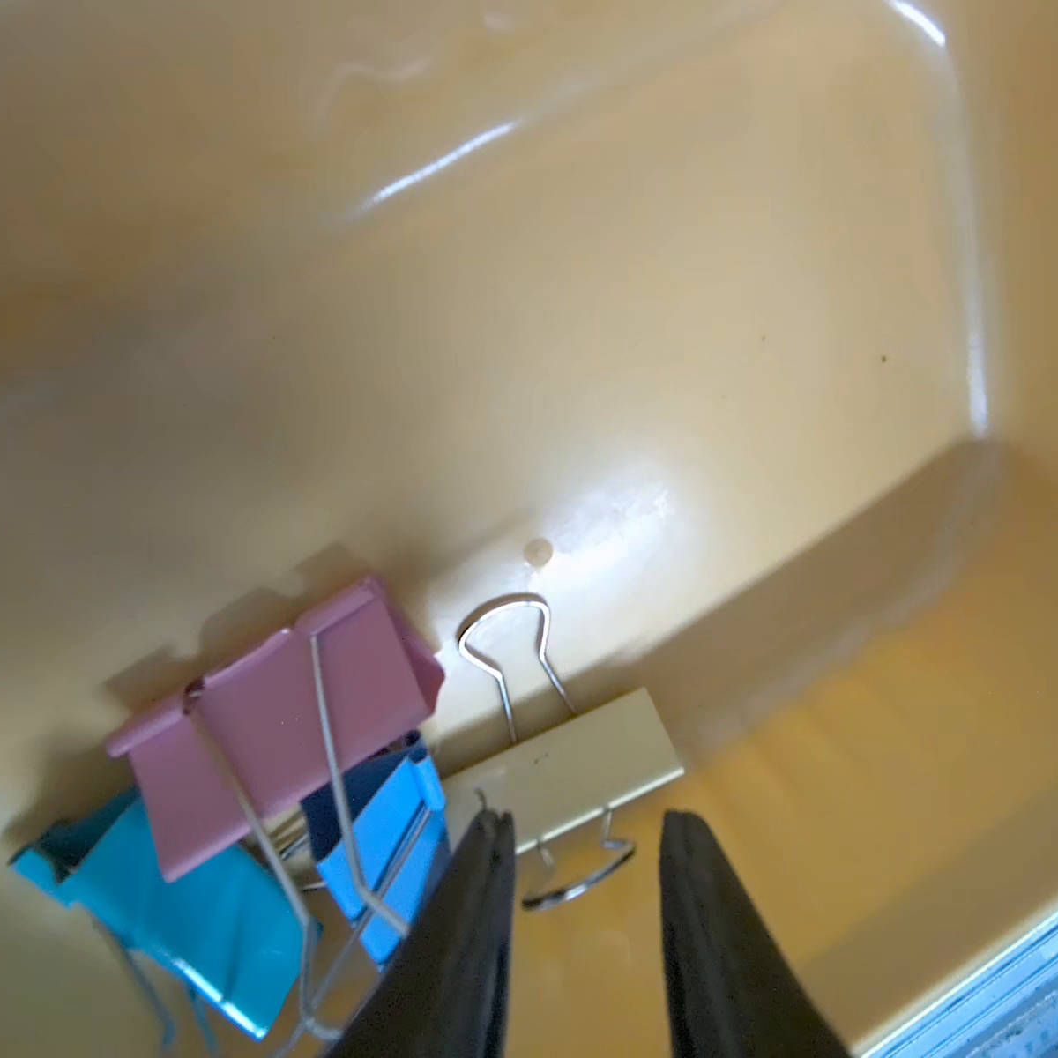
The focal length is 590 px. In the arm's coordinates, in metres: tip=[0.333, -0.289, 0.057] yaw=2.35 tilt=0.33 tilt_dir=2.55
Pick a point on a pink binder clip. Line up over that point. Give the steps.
Pink binder clip: pixel (256, 699)
Where the gripper would land: (529, 676)
Offset right in the picture: about -0.051 m
Offset up in the picture: about 0.015 m (measured parallel to the ground, though from here the point appears below the landing spot)
Picture right, in the arm's axes = (cos(yaw), sin(yaw)) = (cos(2.35), sin(2.35)) = (-0.703, 0.711)
Picture up, in the arm's axes = (-sin(yaw), cos(yaw)) = (-0.711, -0.703)
Move = offset right * picture right + offset up * picture up = -0.051 * (-0.703, 0.711) + 0.015 * (-0.711, -0.703) = (0.025, -0.047) m
New position = tip + move = (0.333, -0.289) + (0.025, -0.047) = (0.358, -0.336) m
Distance to move = sqrt(0.025^2 + (-0.047)^2) = 0.053 m
Lined up before the move (within 0.02 m)? 0.053 >= 0.02, so no
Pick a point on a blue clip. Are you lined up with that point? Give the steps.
Blue clip: pixel (214, 923)
Where the gripper would land: (529, 676)
Offset right in the picture: about -0.066 m
Offset up in the picture: about -0.027 m
Picture right, in the arm's axes = (cos(yaw), sin(yaw)) = (cos(2.35), sin(2.35)) = (-0.703, 0.711)
Picture up, in the arm's axes = (-sin(yaw), cos(yaw)) = (-0.711, -0.703)
Move = offset right * picture right + offset up * picture up = -0.066 * (-0.703, 0.711) + (-0.027) * (-0.711, -0.703) = (0.066, -0.028) m
New position = tip + move = (0.333, -0.289) + (0.066, -0.028) = (0.399, -0.317) m
Distance to move = sqrt(0.066^2 + (-0.028)^2) = 0.072 m
Lined up (within 0.02 m)? 0.072 >= 0.02, so no
